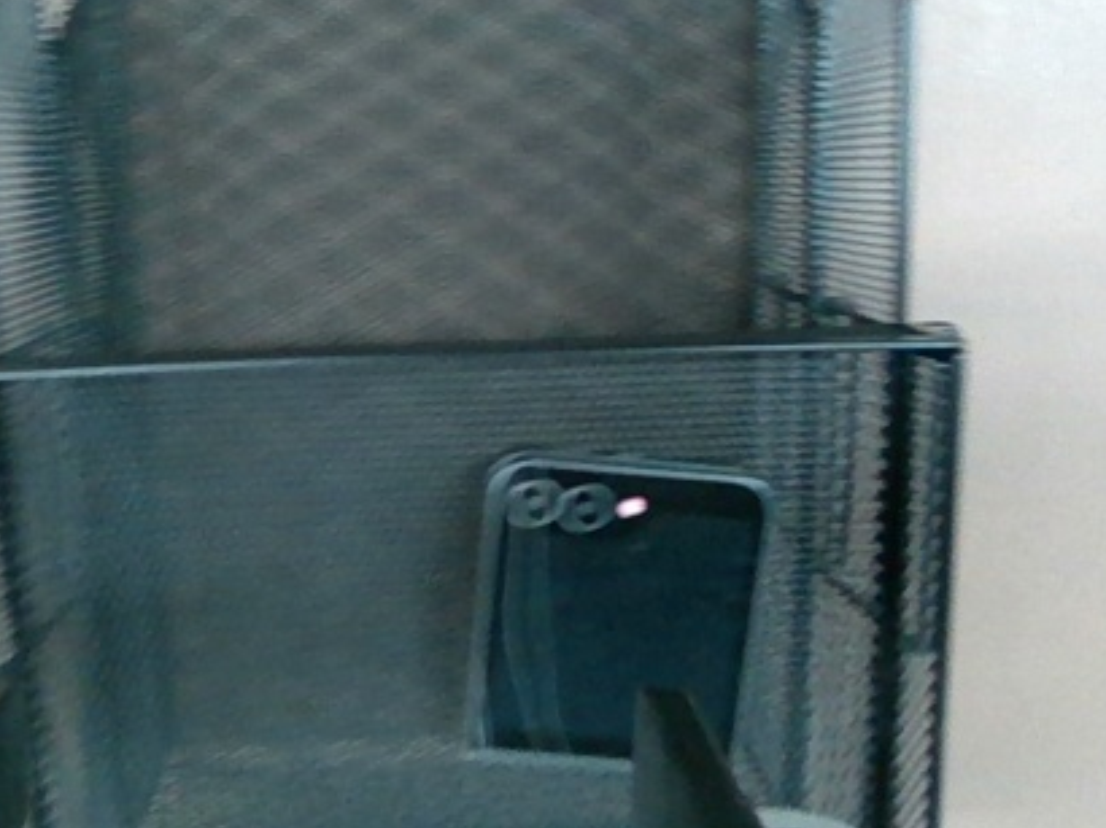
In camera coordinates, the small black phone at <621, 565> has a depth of 10.6in.
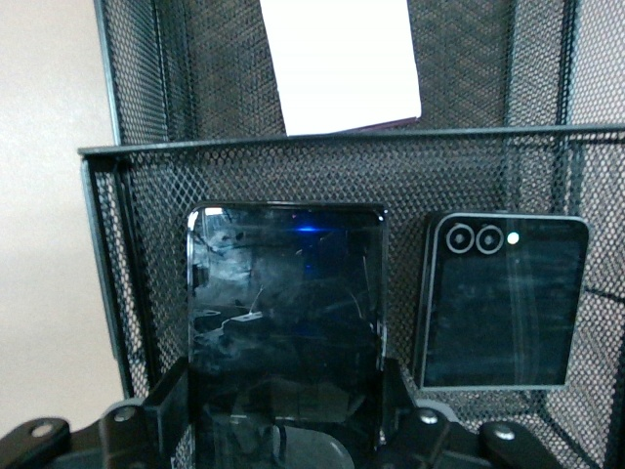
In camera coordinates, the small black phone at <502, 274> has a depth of 6.5in.
